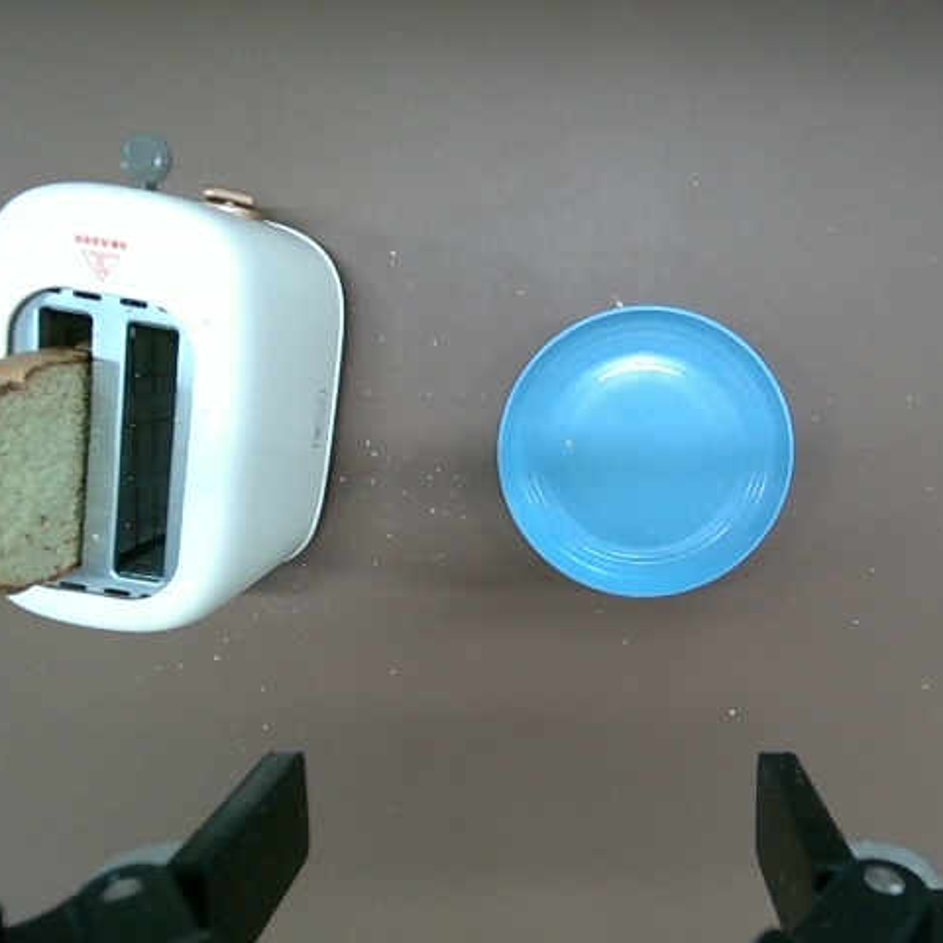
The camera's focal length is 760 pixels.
Does dragging the toaster leftward take it away from the middle of the image?
=> yes
Poking the blue plate at (647, 433) so it moves away from the image's vertical centre line: right or left side?
=> left
